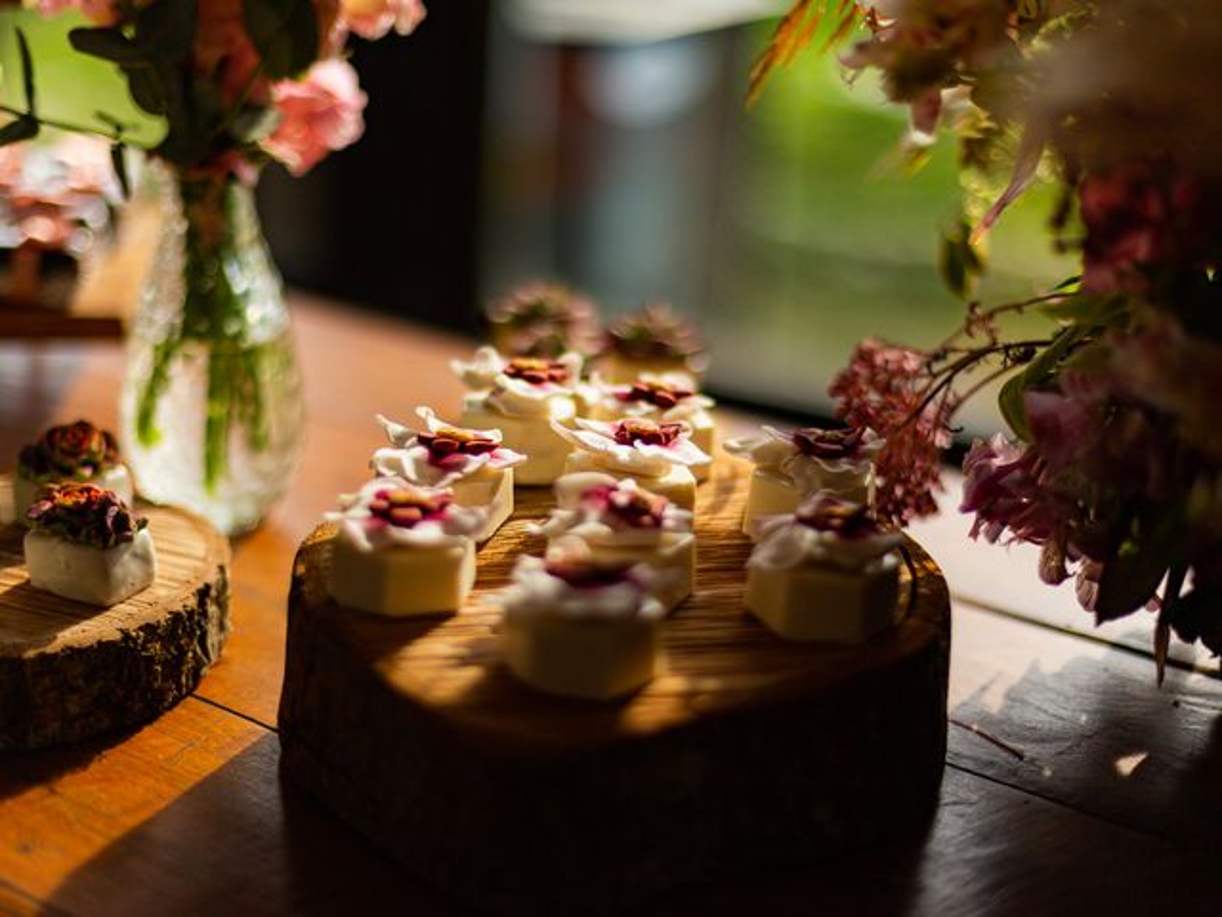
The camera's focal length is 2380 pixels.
Q1. how far apart the glass vase near (212, 363) and the white chocolate cube near (583, 654)
(in centimeters) Number only.
A1. 25.7

Q2. Find out if the point at (604, 539) is farther than 110 centimetres from the camera
A2. No.

Q3. Roughly how far is the small white cake near (581, 627) from the dried red petal garnish near (589, 574) in the actual scene (centimeters)? Number only.
A3. 2.1

